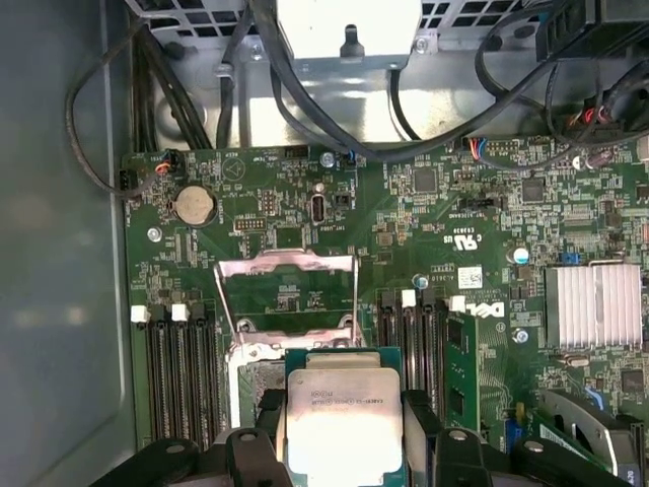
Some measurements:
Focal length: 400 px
Q: How far does the coin battery at (196, 205) lie from the point of view of this shot? Use cm. Number only.
A: 21.0
Q: how far away is the spot at pixel (337, 303) from the camera in this shot
Use cm. Number only.
A: 21.7
Q: Work out how far the finned heat sink at (592, 303) is from the camera's viewpoint. Use cm. Number only.
A: 20.8
Q: Taking depth into account, what's the distance between the coin battery at (196, 205) and the cpu cover at (287, 260)? Use cm. Number only.
A: 5.6
Q: Length of the straight line joining the spot at pixel (618, 403) and the finned heat sink at (592, 303)? Use cm. Number only.
A: 6.1
Q: Quick check: how far is the spot at pixel (224, 196) from the spot at pixel (337, 303)? Use cm. Number only.
A: 8.4
Q: How far off is the spot at pixel (125, 74) from the spot at pixel (165, 282)? Use cm. Number only.
A: 12.0
Q: distance camera the cpu cover at (287, 260)
Use cm. Number only.
A: 21.6
